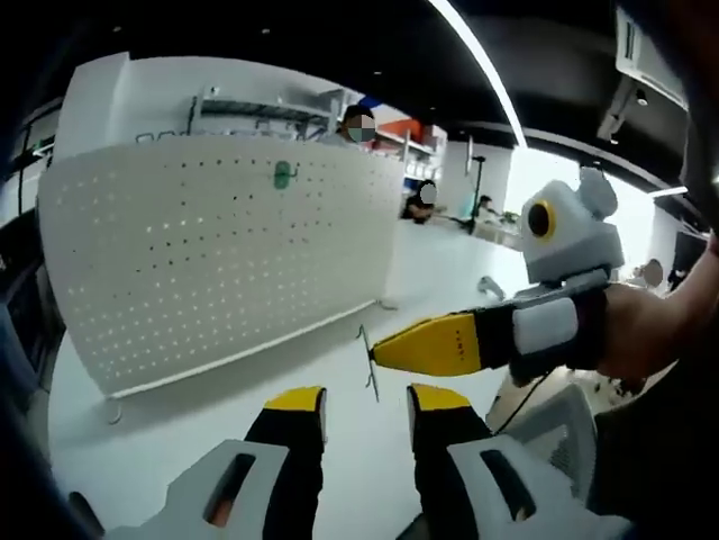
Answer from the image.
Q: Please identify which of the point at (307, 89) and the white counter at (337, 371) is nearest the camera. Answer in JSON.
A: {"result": "white counter at (337, 371)"}
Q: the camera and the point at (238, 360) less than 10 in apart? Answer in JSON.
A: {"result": false}
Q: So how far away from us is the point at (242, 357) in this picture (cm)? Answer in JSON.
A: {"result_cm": 38.3}
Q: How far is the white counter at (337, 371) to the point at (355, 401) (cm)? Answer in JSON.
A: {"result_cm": 7.1}
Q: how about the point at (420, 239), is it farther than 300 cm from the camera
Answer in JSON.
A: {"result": false}
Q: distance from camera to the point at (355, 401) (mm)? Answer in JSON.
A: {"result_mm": 342}
